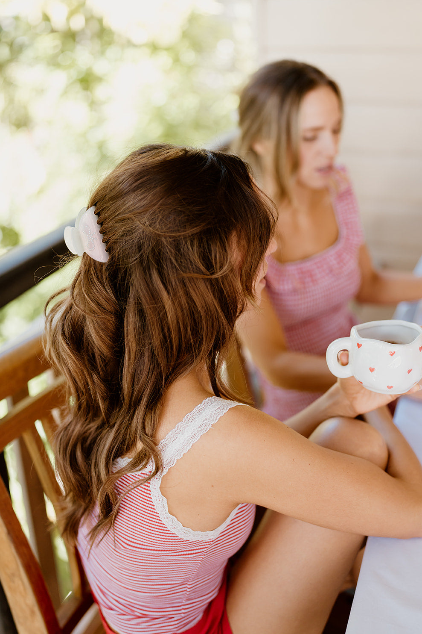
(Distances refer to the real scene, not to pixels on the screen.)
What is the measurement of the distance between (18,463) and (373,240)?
1.87m

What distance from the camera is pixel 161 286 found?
0.71 m

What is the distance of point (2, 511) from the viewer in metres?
0.80

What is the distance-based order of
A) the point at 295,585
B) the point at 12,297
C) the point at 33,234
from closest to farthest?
the point at 295,585 < the point at 12,297 < the point at 33,234

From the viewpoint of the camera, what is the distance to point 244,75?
4776 millimetres

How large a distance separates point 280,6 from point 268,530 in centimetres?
192

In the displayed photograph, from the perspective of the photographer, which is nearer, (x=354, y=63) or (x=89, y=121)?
(x=354, y=63)

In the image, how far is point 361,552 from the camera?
3.64 ft

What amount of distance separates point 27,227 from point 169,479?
3.97 metres

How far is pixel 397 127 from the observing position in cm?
217

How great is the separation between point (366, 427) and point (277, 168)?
84cm

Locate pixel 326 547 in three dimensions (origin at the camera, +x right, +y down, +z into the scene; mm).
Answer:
(174, 347, 838)

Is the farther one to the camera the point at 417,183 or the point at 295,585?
the point at 417,183

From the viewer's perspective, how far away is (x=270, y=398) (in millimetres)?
1589

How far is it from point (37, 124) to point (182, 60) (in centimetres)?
144

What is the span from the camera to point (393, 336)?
32.5 inches

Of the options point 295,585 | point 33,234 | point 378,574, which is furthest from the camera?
point 33,234

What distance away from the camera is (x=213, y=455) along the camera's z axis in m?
0.72

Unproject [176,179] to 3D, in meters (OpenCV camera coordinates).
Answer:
(-0.05, -0.18, 0.73)

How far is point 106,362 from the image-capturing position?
0.79 m

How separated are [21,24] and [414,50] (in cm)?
333

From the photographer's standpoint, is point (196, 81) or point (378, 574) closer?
point (378, 574)

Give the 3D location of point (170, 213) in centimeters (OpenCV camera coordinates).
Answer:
(-5, -13, 71)
